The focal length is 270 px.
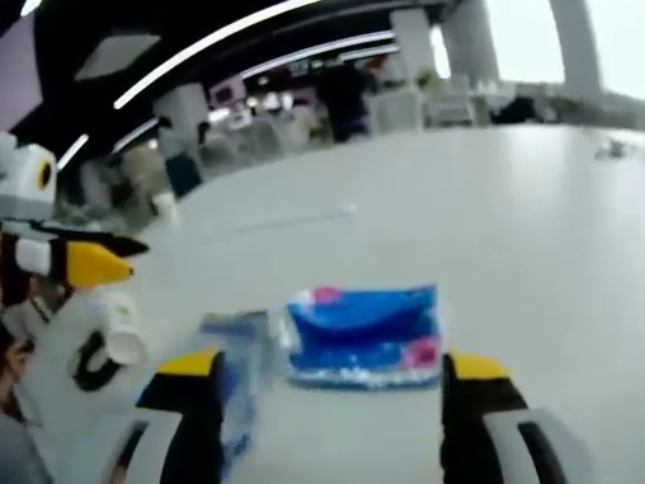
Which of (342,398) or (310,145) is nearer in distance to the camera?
(342,398)

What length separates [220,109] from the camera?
3176 millimetres

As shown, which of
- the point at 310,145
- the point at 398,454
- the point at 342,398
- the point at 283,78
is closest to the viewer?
the point at 398,454

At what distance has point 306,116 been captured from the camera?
102.53 inches

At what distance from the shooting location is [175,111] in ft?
13.917

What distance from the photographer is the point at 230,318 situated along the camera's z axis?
270 millimetres

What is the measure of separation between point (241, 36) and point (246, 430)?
18.803 ft

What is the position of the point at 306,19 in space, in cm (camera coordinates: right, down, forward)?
(-33.0, -416.6, 380.1)

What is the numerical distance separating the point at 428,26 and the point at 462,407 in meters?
6.108

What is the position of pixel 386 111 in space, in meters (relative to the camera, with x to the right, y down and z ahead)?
(0.473, -0.972, 1.804)

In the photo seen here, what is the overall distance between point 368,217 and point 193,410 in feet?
1.293

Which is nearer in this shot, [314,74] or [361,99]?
[361,99]

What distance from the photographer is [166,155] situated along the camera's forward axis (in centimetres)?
319.1

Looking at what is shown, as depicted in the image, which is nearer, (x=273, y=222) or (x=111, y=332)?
(x=111, y=332)

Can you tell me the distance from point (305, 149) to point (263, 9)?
8.041 feet

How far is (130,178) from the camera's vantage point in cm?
386.0

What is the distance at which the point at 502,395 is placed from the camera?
56 mm

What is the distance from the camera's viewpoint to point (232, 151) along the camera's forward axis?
2692 mm

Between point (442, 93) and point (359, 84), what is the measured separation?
103.2 cm

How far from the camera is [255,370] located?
21.4 cm

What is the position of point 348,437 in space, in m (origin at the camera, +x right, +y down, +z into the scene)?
(0.018, 0.140, 0.155)

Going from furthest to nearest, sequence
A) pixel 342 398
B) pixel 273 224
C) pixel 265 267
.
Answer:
pixel 273 224
pixel 265 267
pixel 342 398

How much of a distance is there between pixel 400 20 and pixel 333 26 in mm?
1364
